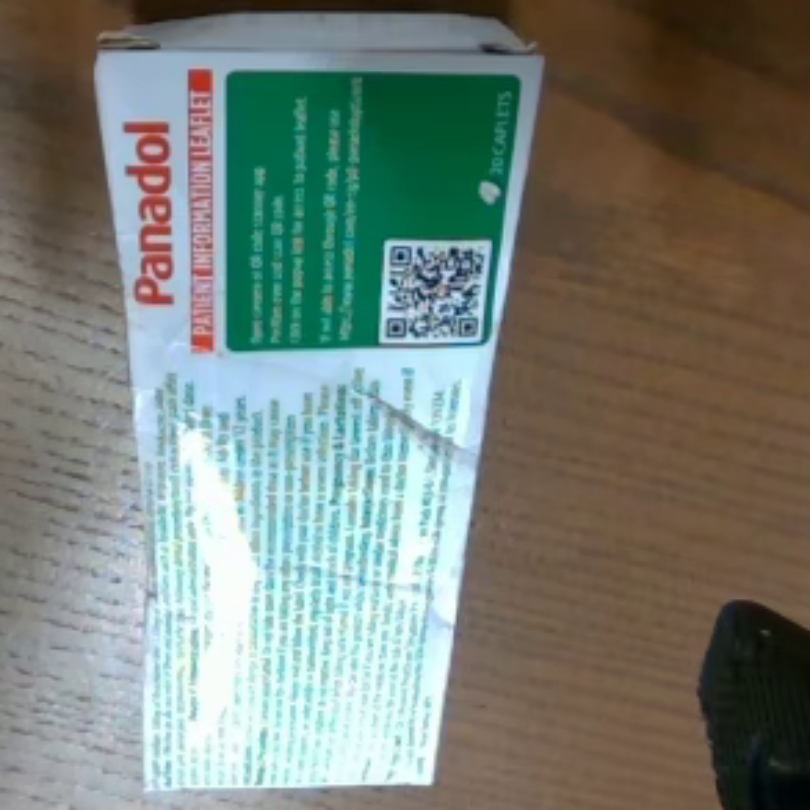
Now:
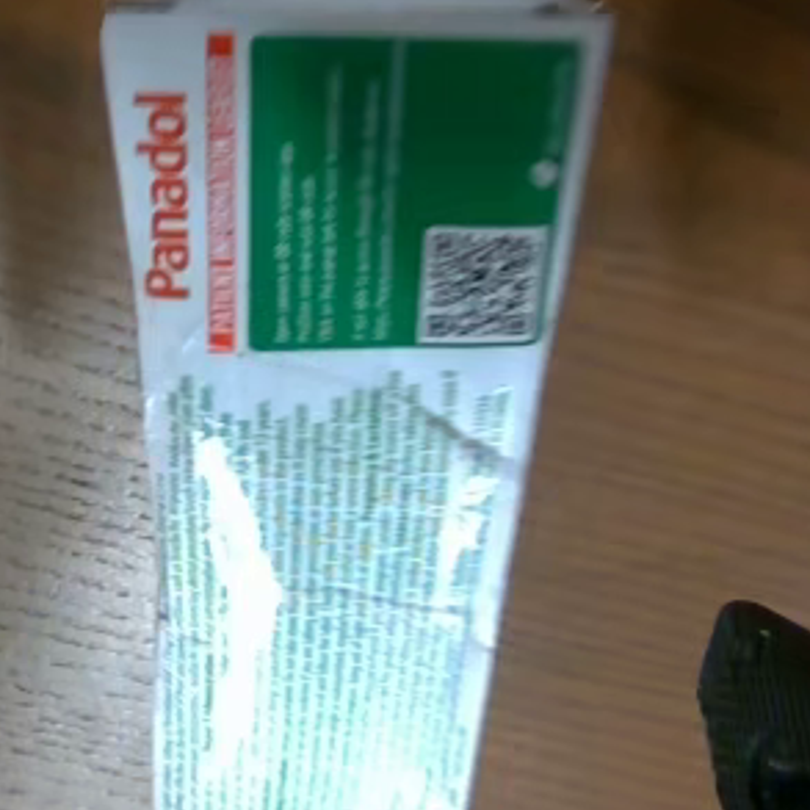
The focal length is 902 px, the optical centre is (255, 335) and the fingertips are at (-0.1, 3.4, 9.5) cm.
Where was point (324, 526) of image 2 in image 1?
[297, 510]
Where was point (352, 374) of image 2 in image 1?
[320, 372]
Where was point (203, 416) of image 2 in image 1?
[186, 409]
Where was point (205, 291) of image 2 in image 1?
[188, 298]
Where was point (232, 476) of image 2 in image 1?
[213, 464]
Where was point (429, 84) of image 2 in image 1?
[385, 114]
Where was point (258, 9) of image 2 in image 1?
[233, 48]
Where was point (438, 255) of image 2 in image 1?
[395, 265]
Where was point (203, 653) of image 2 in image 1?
[188, 628]
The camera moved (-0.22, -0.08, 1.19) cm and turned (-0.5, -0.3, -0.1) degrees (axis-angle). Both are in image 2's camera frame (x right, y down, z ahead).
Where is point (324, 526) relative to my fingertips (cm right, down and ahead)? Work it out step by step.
In image 1: (297, 510)
Lens distortion: small
Without the rotation = (297, 510) rotated by (0.5, 0.3, 0.1) degrees = (301, 502)
Shift in y = 502 - 526 = -24 px
Pixels from centre = 502 - 335 = 167 px
Depth = (focal length * move down - pixels from centre * move ahead) / shift = (902 * (-0.08) - 167 * 1.19) / (-24) = (-72.16 - 198.73) / (-24) = -270.89 / (-24) = 11.3 cm
Right of the camera = (x - centre x) * depth / focal length = (324 - 255) * 11.3 / 902 = 0.9 cm
Down from the camera = (y - centre y) * depth / focal length = (526 - 335) * 11.3 / 902 = 2.4 cm
From the fingertips = (right, down, depth) - fingertips = (0.9, 2.4, 11.3) - (-0.1, 3.4, 9.5) = (1.0, -1.0, 1.8) cm
Would closing now pinch that exact spot? no
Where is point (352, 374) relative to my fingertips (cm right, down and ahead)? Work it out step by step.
In image 1: (320, 372)
Lens distortion: small
Without the rotation = (320, 372) rotated by (0.5, 0.3, 0.1) degrees = (325, 364)
Shift in x = 325 - 352 = -27 px
Pixels from centre = 325 - 255 = 70 px
Depth = (focal length * move right - pixels from centre * move ahead) / shift = (902 * (-0.22) - 70 * 1.19) / (-27) = (-198.44 - 83.3) / (-27) = -281.74 / (-27) = 10.4 cm
Right of the camera = (x - centre x) * depth / focal length = (352 - 255) * 10.4 / 902 = 1.1 cm
Down from the camera = (y - centre y) * depth / focal length = (374 - 335) * 10.4 / 902 = 0.4 cm
From the fingertips = (right, down, depth) - fingertips = (1.1, 0.4, 10.4) - (-0.1, 3.4, 9.5) = (1.2, -3.0, 0.9) cm
Would closing now pinch that exact spot? no
